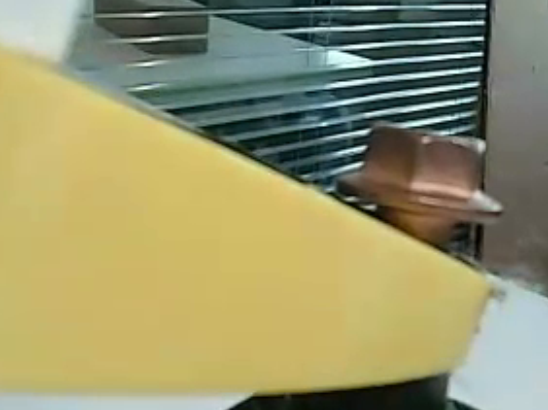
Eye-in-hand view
<question>Roughly how much farther back than the spot at column 389, row 321 is the spot at column 496, row 53?
A) 1.407 m B) 2.378 m C) 6.795 m D) 4.020 m</question>
<answer>A</answer>
<question>How far is the spot at column 444, row 280 located from the spot at column 315, row 364?
A) 0.024 m B) 0.043 m</question>
<answer>A</answer>
<question>What's the distance from my viewpoint to the spot at column 364, row 16?
A) 1.344 m B) 0.637 m</question>
<answer>A</answer>
<question>Give me the range from the camera to the spot at column 214, row 76.
A) 1.176 m B) 0.350 m C) 0.641 m D) 0.191 m</question>
<answer>A</answer>
<question>From this vantage point, how far off is the spot at column 183, row 78?
A) 1.142 m B) 0.612 m C) 0.328 m D) 0.176 m</question>
<answer>A</answer>
